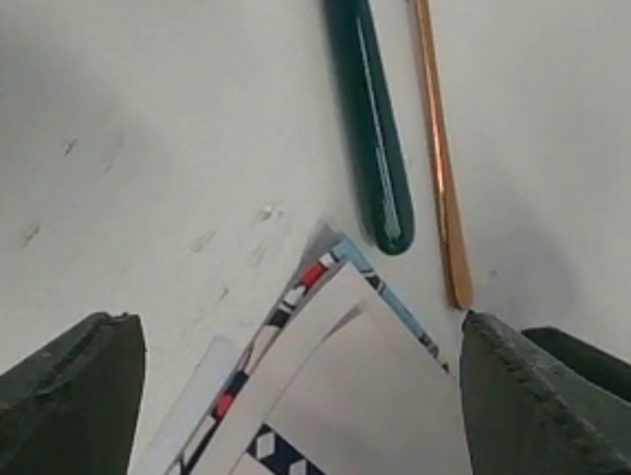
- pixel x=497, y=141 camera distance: 308 mm
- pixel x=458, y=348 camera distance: 310 mm
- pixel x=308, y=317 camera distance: 249 mm
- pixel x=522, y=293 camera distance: 336 mm
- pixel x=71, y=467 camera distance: 105 mm
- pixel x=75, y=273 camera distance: 196 mm
